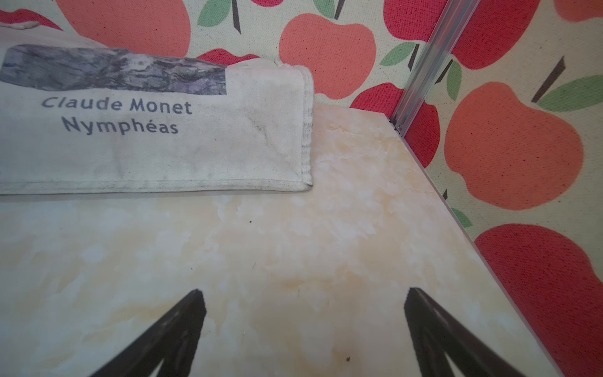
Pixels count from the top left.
Prompt: Which of pixel x=282, y=314 or pixel x=451, y=303 is the shorter distance from the camera?
Response: pixel x=282, y=314

Prompt: Could you estimate how far pixel x=544, y=36 is from the camera? A rough figure will do.
Response: roughly 25 centimetres

Prompt: Can you tell how far pixel x=489, y=69 is from the camera? A rough figure will do.
Response: roughly 31 centimetres

Prompt: What's the depth to pixel x=495, y=67? A rough figure will do.
Response: roughly 31 centimetres

Prompt: What's the camera depth reading for pixel x=175, y=195? A rough figure will do.
Response: roughly 21 centimetres

Prompt: In this picture, how far from the camera is pixel x=284, y=134? A rough figure will do.
Response: roughly 24 centimetres

Prompt: How far apart are pixel x=544, y=36 and pixel x=282, y=314 in real space, point to point? A rough figure will do.
Response: roughly 41 centimetres

Prompt: Judging from the image, how far is pixel x=175, y=195 from pixel x=451, y=303? A rough figure will do.
Response: roughly 28 centimetres

